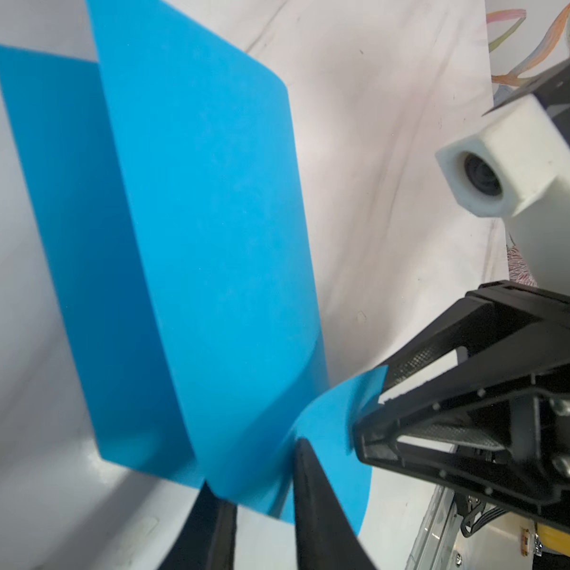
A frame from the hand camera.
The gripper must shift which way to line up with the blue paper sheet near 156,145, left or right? left
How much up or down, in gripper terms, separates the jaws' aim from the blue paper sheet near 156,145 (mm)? up: 81 mm
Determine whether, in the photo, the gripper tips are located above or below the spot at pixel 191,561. above
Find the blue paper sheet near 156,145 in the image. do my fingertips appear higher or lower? lower
